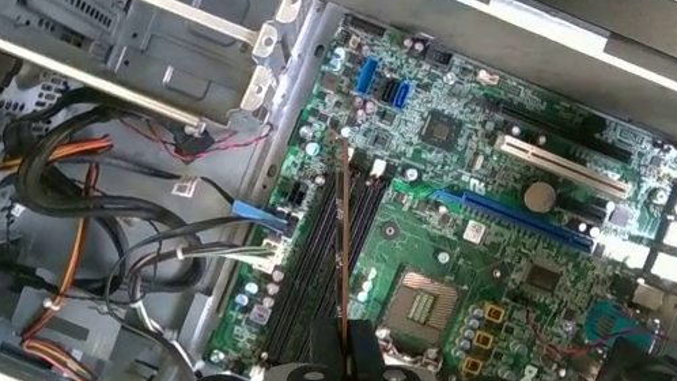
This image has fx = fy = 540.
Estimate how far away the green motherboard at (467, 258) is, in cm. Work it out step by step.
True size ≈ 23.8 cm
Edge pixels: (278, 184), (636, 325)
Size in pixels = √((636 − 278)² + (325 − 184)²) = 385 px
Distance from the camera = focal length × true size ÷ size in pixels = 540 × 23.8 ÷ 385 = 33.4 cm
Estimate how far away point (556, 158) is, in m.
0.330
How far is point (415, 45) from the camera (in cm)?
33.2
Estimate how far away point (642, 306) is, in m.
0.331
